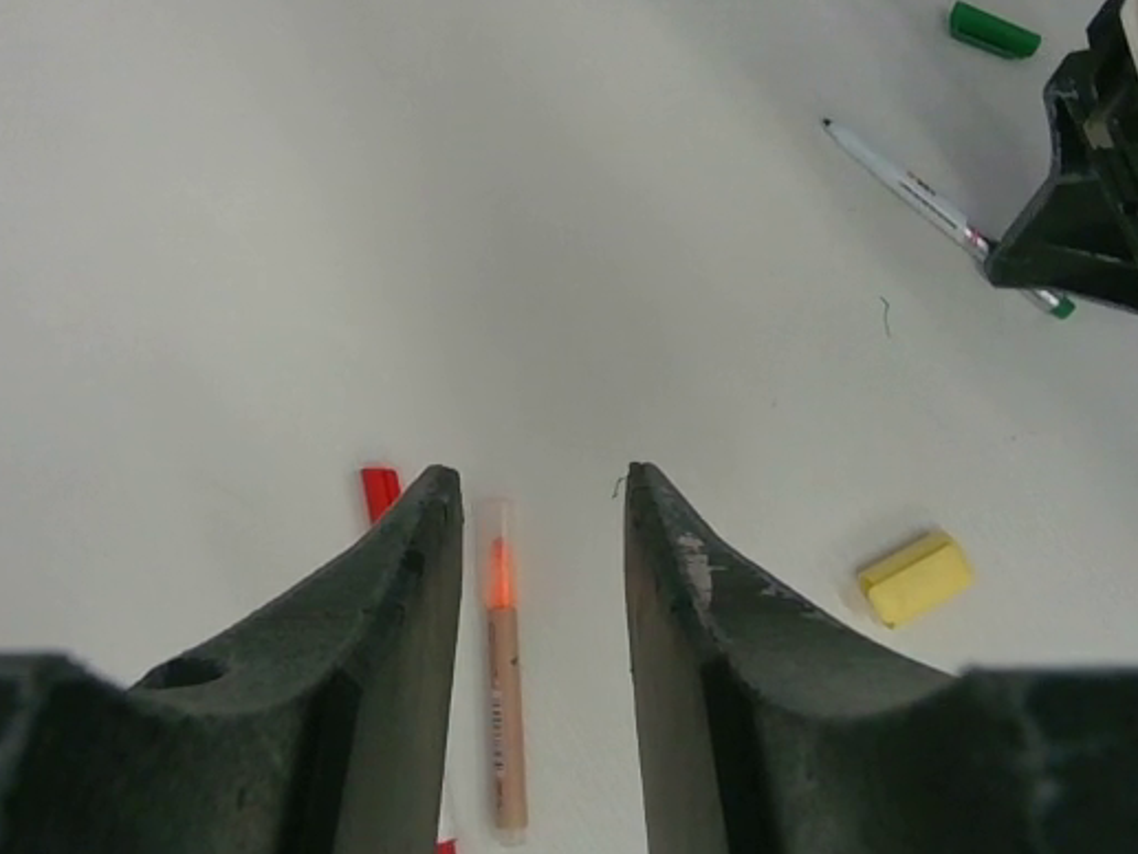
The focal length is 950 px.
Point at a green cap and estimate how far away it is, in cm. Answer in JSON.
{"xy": [976, 29], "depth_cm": 43.0}
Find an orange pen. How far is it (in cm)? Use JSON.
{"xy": [496, 513], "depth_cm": 36.1}
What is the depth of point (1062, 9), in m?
0.445
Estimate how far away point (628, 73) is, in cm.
41.5
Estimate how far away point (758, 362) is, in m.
0.388
